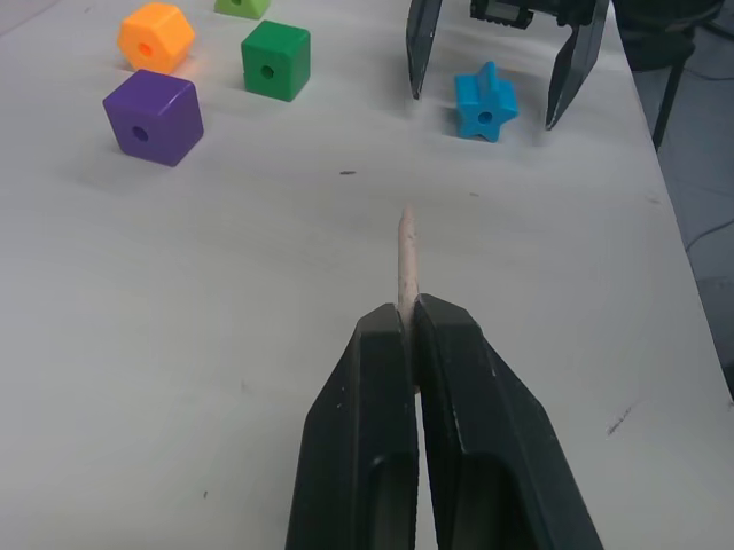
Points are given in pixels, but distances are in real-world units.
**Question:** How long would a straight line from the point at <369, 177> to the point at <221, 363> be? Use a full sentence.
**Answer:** The distance from the point at <369, 177> to the point at <221, 363> is 5 inches.

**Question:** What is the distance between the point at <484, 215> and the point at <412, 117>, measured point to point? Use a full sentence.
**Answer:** The real-world distance between the point at <484, 215> and the point at <412, 117> is approximately 3 inches.

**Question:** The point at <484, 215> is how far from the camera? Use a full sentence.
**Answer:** The z-distance from the camera to the point at <484, 215> is 8 inches.

